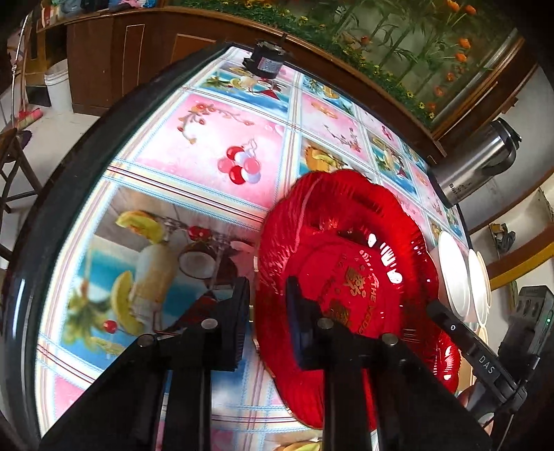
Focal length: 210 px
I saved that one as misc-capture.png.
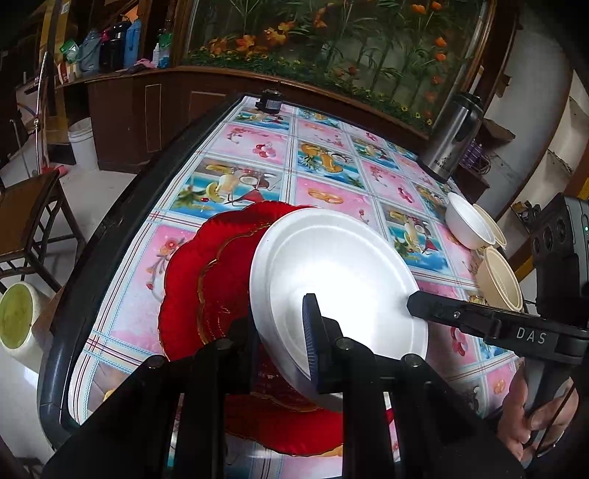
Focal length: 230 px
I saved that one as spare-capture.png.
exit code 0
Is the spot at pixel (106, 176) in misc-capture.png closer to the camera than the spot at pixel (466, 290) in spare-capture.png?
Yes.
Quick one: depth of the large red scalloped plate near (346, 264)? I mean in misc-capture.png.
~0.183 m.
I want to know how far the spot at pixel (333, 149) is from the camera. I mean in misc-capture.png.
~0.265 m.
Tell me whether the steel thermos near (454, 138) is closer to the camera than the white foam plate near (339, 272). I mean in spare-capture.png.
No.
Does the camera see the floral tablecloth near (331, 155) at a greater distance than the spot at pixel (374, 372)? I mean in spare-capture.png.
Yes.
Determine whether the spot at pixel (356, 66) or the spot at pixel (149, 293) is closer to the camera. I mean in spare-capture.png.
The spot at pixel (149, 293).
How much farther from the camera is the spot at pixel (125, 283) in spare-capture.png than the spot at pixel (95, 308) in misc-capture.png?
0.070 m.
